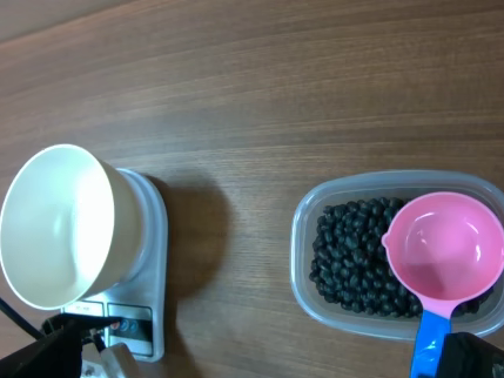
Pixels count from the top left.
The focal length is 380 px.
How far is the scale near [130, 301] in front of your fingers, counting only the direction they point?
10.8 in.

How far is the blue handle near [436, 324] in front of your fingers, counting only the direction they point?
5.0 in.

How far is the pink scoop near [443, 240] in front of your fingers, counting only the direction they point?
6.8 in.

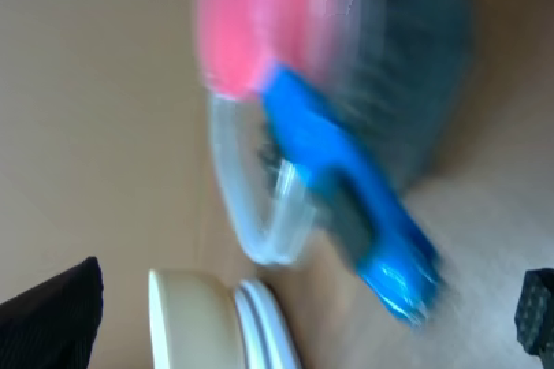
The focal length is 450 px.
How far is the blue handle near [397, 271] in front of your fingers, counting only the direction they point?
0.2 in.

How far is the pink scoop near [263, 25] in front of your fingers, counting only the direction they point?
3.1 in.

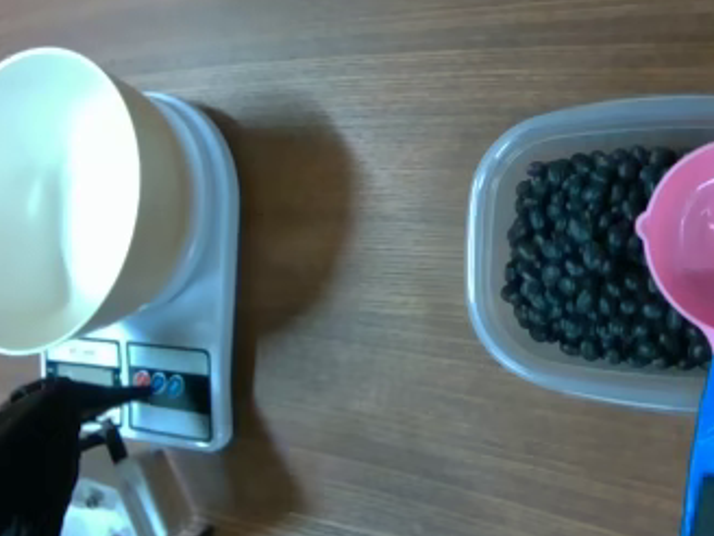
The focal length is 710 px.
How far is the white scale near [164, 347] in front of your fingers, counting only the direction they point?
10.8 in.

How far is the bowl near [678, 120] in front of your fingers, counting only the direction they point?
7.8 in.

